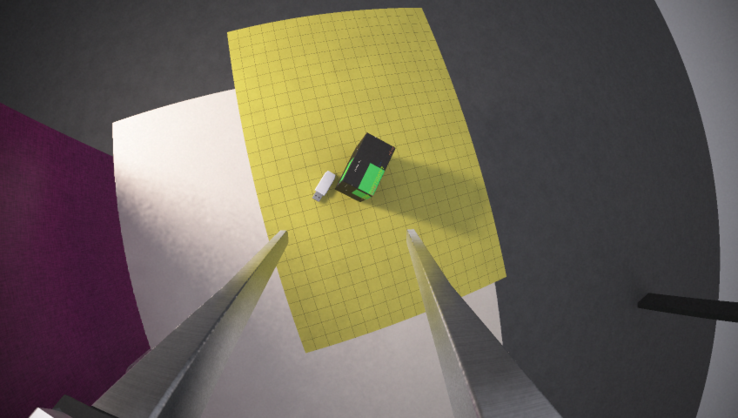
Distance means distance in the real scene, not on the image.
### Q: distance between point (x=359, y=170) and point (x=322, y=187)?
approximately 8.7 cm

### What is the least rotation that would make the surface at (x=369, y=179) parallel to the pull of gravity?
approximately 90 deg

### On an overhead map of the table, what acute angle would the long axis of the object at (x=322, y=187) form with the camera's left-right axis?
approximately 60 deg

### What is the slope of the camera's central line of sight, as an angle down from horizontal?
approximately 76 deg

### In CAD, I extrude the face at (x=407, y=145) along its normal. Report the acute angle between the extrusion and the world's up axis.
approximately 0 deg

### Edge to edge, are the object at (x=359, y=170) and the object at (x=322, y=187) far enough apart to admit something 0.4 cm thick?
yes

